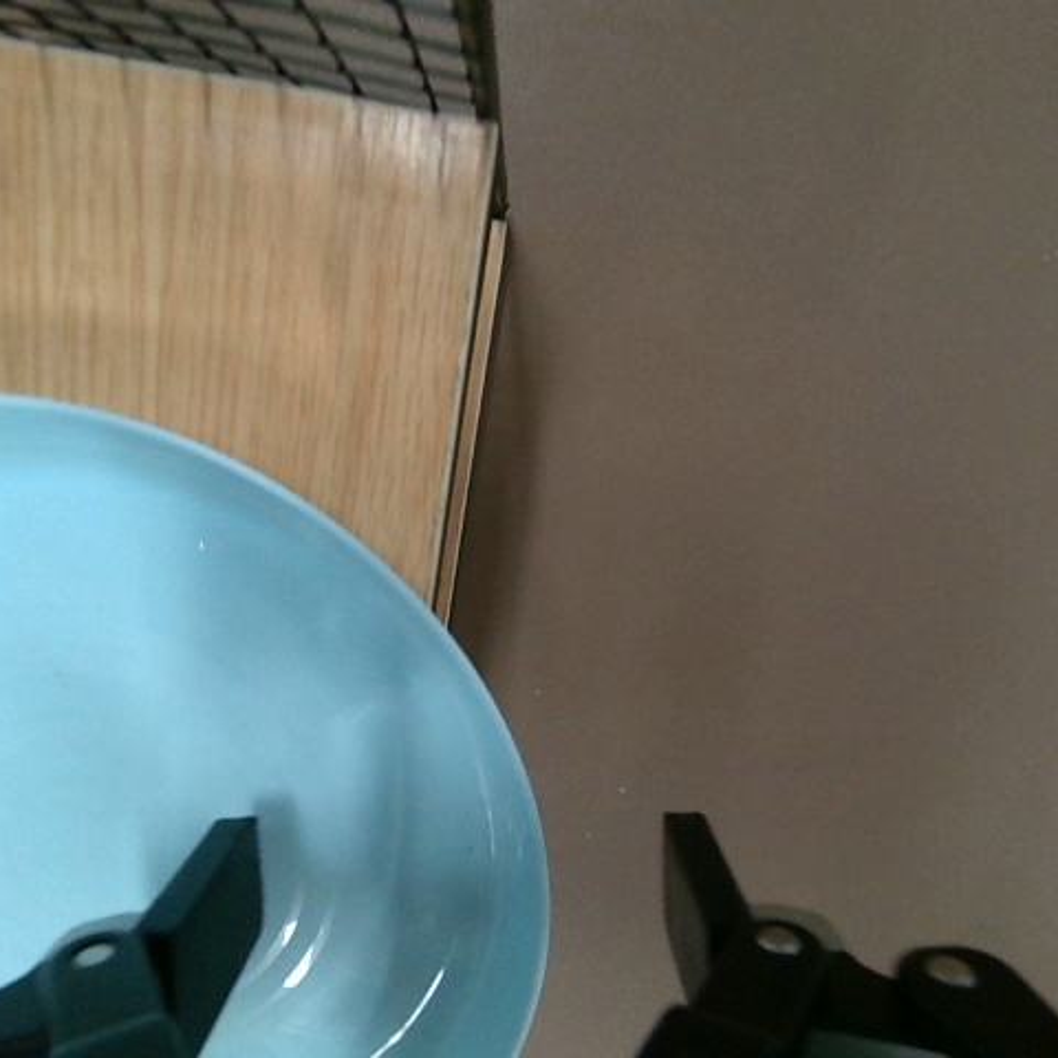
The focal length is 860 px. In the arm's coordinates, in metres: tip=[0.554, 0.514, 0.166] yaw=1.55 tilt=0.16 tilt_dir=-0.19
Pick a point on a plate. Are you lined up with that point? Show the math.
Plate: pixel (93, 644)
Going straight down, the gripper lands at: (460, 842)
Error right in the picture: about -0.067 m
Error up in the picture: about 0.041 m
Picture right, in the arm's axes = (cos(yaw), sin(yaw)) = (cos(1.55), sin(1.55)) = (0.021, 1.000)
Picture up, in the arm's axes = (-sin(yaw), cos(yaw)) = (-1.000, 0.021)
Move = error right * picture right + error up * picture up = -0.067 * (0.021, 1.000) + 0.041 * (-1.000, 0.021) = (-0.042, -0.066) m
Goal = tip + move = (0.554, 0.514) + (-0.042, -0.066) = (0.512, 0.448) m
Length of the move = sqrt((-0.042)^2 + (-0.066)^2) = 0.078 m
Lined up (within 0.02 m)? 0.078 >= 0.02, so no
